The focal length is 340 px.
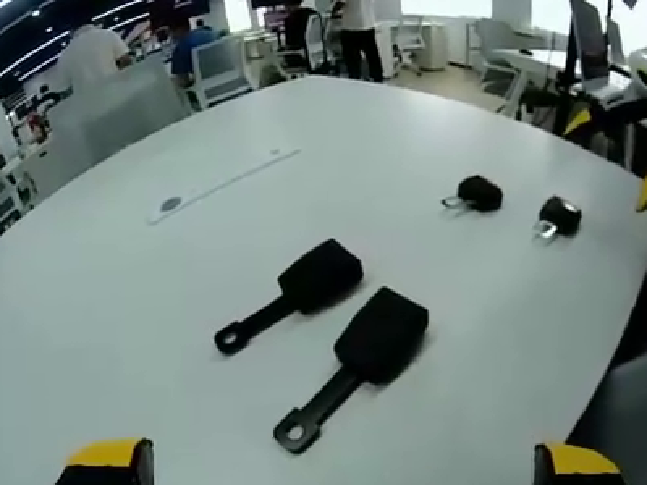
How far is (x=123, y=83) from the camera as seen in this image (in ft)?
3.10

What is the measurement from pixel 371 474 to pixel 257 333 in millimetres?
164

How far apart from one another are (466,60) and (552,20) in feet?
4.50

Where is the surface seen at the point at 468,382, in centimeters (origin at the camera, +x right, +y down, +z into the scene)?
(11.6, 11.1, 24.1)

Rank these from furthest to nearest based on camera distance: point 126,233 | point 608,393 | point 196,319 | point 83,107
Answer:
point 83,107 > point 126,233 > point 196,319 > point 608,393

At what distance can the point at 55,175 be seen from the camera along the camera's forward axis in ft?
2.94

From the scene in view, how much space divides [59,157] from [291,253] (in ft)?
3.43

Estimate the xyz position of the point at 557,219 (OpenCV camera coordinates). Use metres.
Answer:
(0.289, -0.037, 0.356)

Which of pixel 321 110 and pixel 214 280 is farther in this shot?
pixel 321 110

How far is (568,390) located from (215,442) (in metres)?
0.30

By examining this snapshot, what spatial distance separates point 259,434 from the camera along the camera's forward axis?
0.770 ft

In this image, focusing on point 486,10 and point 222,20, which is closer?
point 486,10

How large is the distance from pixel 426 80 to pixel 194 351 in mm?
3911

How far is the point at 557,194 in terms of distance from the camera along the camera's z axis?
412 millimetres

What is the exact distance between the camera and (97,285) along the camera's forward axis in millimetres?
404

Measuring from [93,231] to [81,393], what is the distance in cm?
34.4

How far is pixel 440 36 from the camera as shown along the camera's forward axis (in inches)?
149.72

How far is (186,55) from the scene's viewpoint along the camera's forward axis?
2.02m

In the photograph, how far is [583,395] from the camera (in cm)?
20.5

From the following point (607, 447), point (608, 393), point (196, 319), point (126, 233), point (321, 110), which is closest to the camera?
point (607, 447)

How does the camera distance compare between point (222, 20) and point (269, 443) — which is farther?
point (222, 20)

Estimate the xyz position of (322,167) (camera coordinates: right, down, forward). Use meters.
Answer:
(-0.002, -0.119, 0.532)

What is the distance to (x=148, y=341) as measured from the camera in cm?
31.8
